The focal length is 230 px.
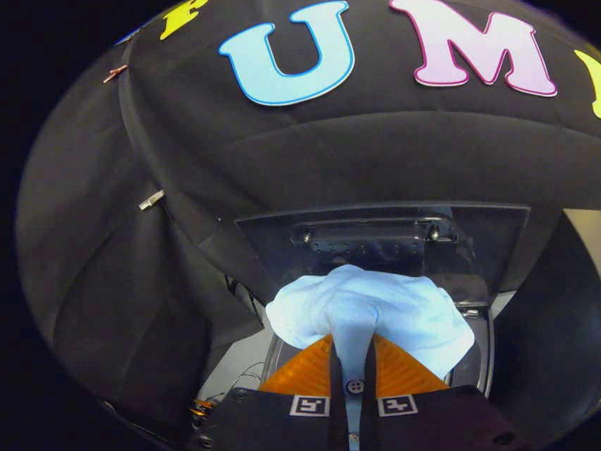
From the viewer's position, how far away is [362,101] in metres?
0.416

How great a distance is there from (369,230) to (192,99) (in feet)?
2.133

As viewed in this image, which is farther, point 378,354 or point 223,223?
point 223,223

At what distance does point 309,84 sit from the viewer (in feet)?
1.386

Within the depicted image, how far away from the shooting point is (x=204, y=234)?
0.909m

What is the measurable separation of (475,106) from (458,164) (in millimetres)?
169

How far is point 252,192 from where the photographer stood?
706 millimetres

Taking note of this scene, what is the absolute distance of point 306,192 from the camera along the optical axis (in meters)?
0.641

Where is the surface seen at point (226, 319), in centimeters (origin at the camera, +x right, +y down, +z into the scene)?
(-43.3, 56.4, 113.7)

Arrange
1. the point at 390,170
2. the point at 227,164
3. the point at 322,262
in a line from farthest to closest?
the point at 227,164, the point at 390,170, the point at 322,262

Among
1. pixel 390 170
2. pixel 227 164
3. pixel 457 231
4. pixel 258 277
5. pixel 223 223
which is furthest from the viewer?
pixel 258 277

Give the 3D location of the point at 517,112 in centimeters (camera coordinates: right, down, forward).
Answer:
(42.7, -30.0, 26.7)

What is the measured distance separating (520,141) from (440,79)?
9.59 inches

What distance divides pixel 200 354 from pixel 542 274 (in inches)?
56.19

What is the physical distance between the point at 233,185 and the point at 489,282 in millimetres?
713

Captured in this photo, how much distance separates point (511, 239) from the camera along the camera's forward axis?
175 mm

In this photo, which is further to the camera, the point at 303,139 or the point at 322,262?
the point at 303,139

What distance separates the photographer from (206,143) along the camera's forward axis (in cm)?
62.3

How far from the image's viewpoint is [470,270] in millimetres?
228

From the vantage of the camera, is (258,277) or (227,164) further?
(258,277)

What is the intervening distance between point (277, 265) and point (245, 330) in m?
1.092

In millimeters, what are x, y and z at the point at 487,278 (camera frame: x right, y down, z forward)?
(240, 79, 224)

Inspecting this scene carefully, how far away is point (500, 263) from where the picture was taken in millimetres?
201
